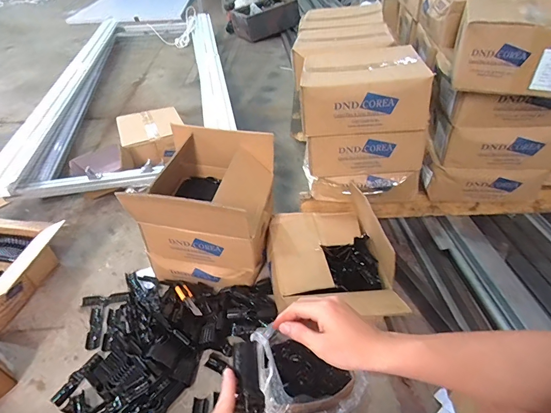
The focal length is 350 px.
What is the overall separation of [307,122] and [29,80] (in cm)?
215.8

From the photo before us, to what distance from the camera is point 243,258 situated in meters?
0.91

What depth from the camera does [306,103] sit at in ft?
2.86

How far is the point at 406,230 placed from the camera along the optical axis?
3.855ft

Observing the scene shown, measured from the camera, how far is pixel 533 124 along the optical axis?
2.903 ft

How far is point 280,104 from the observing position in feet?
6.47

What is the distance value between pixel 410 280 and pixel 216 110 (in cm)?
102.4

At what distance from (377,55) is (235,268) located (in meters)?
0.76

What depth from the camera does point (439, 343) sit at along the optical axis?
41.5 centimetres

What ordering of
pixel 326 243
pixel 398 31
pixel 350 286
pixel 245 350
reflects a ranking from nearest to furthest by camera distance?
pixel 245 350 < pixel 350 286 < pixel 326 243 < pixel 398 31

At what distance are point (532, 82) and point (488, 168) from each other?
27.5 centimetres

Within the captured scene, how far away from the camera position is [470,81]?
78.6 cm

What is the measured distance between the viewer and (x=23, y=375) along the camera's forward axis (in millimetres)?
871

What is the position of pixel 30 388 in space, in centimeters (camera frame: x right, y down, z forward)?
(-58.9, 43.8, 84.2)

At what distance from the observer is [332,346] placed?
1.417ft

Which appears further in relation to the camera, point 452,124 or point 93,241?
point 93,241

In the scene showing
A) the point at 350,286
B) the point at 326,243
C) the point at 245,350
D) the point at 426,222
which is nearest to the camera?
the point at 245,350

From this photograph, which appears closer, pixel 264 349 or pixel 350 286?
pixel 264 349

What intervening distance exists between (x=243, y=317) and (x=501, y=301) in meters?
0.69

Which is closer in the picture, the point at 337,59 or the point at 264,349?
the point at 264,349

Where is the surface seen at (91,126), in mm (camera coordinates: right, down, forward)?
(-964, -420, 1837)

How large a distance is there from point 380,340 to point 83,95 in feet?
6.76

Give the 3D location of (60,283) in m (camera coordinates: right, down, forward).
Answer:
(-0.660, 0.235, 1.075)
